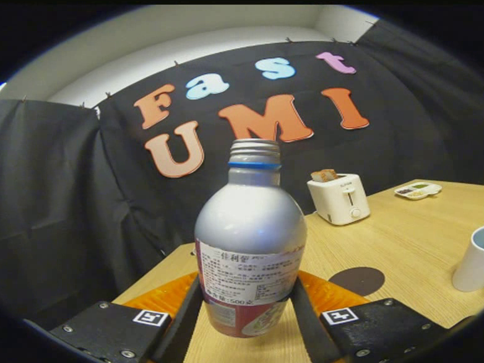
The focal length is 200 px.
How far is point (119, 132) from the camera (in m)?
1.060
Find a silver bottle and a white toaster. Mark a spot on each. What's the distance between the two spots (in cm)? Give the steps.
Silver bottle: pixel (250, 229), depth ≈ 9.3 cm
White toaster: pixel (338, 195), depth ≈ 51.9 cm
Offset across the image ≈ 27.1 cm
Depth offset = 51.9 − 9.3 = 42.6 cm
Distance = √(offset across the image² + depth offset²) = √(27.1² + 42.6²) = 50.5 cm
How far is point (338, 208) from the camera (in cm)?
52.9
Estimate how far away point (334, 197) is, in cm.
52.5
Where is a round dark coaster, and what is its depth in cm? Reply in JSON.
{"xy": [360, 280], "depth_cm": 29.8}
